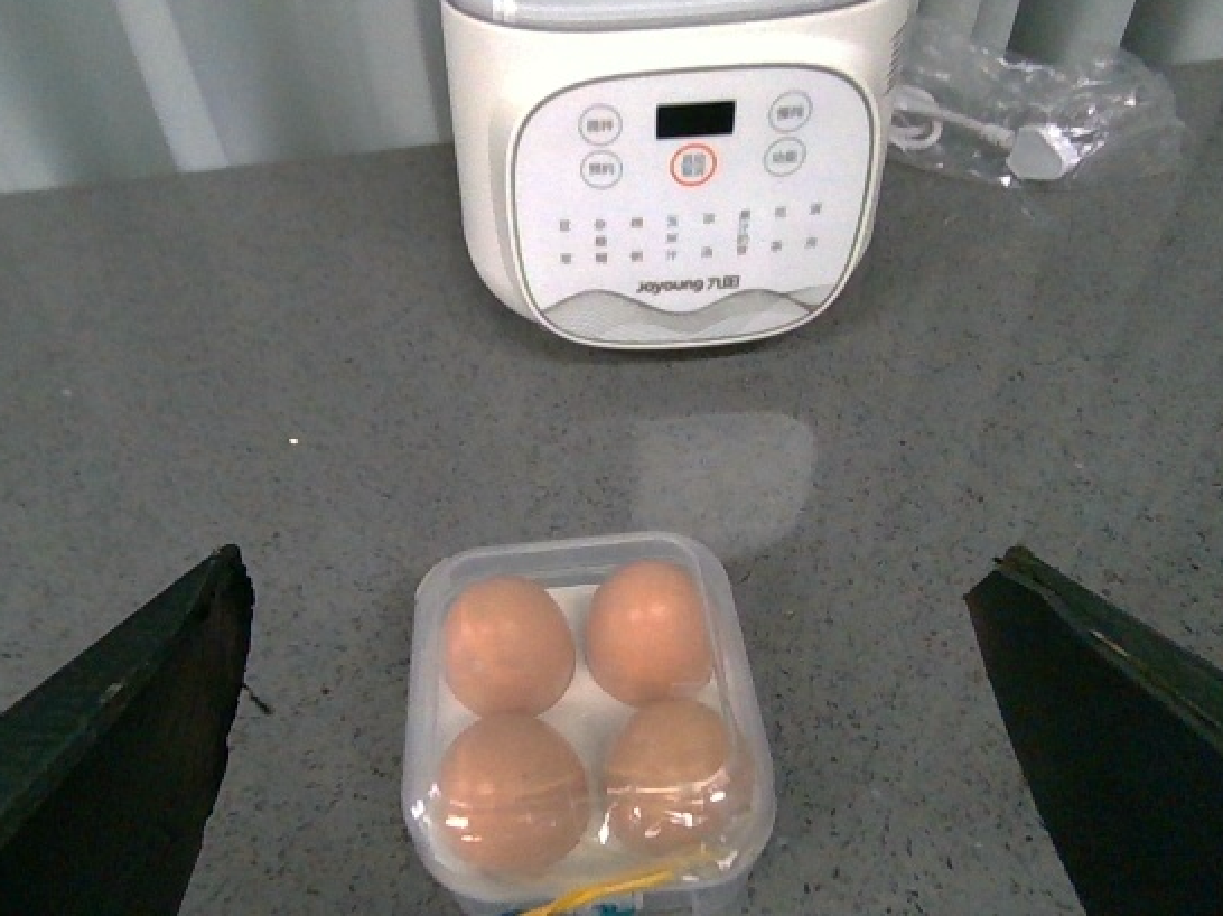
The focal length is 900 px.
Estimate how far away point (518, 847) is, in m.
0.227
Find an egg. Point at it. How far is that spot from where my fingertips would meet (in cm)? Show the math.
Where the fingertips would meet: pixel (608, 580), depth ≈ 10.2 cm
Egg: pixel (648, 646), depth ≈ 25.8 cm
Ahead = object depth − fingertip depth = 25.8 − 10.2 = 15.6 cm
Right of the fingertips ≈ 2.5 cm
Down from the fingertips ≈ 5.2 cm
Distance = √(ahead² + right² + down²) = √(15.6² + 2.5² + 5.2²) = 16.6 cm
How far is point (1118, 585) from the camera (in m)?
0.329
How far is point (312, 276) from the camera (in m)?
0.527
